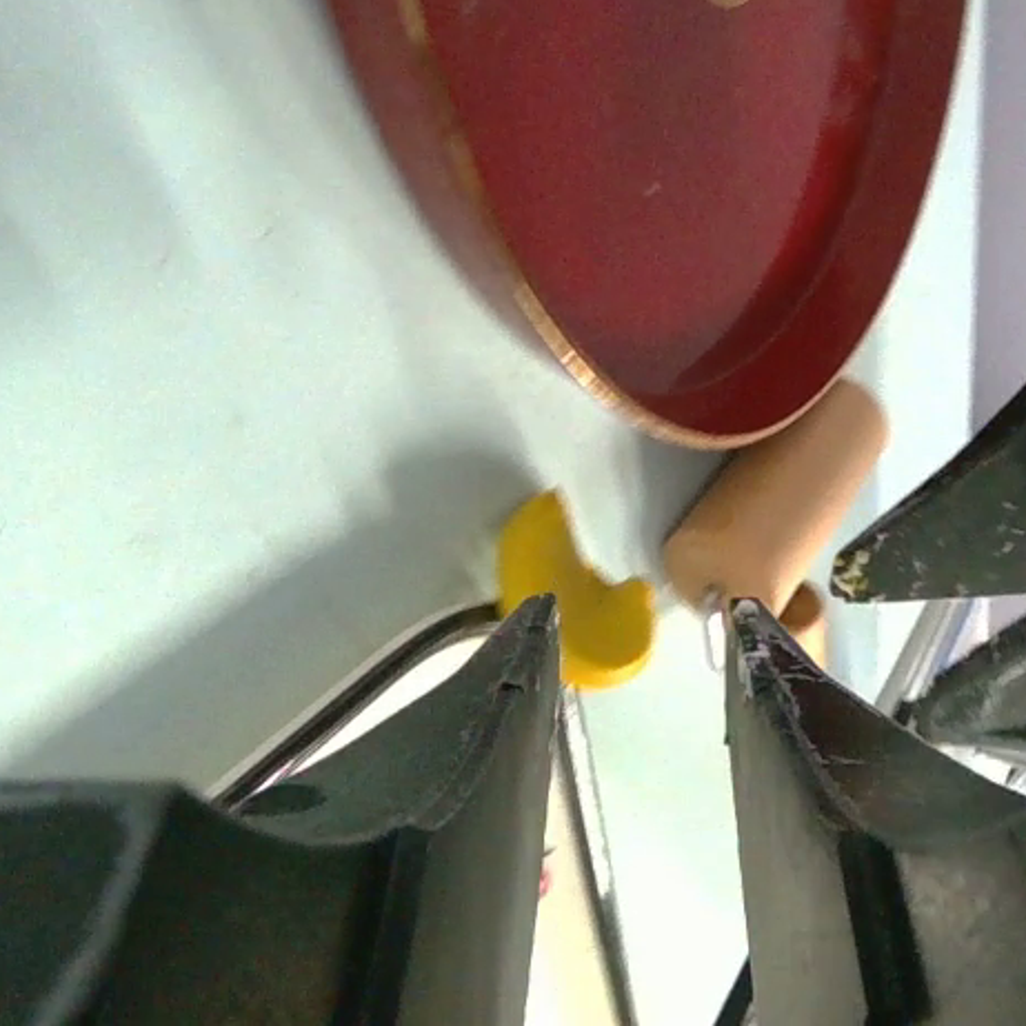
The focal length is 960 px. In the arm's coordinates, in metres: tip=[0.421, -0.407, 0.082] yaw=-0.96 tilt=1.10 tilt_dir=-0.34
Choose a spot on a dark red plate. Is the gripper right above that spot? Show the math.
Dark red plate: at (656, 116)
Where the gripper would land: (344, 535)
Offset right in the image ≈ 0.101 m
Offset up in the image ≈ 0.078 m
Image right, in the arm's axes = (cos(yaw), sin(yaw)) = (cos(-0.96), sin(-0.96)) = (0.574, -0.819)
Image up, in the arm's axes = (-sin(yaw), cos(yaw)) = (0.819, 0.574)
Move = offset right · image right + offset up · image up = 0.101 · (0.574, -0.819) + 0.078 · (0.819, 0.574) = (0.122, -0.038) m
New position = tip + move = (0.421, -0.407) + (0.122, -0.038) = (0.543, -0.445) m
Length of the move = √(0.122² + (-0.038)²) = 0.128 m
Lined up (within 0.02 m)? 0.128 ≥ 0.02, so no
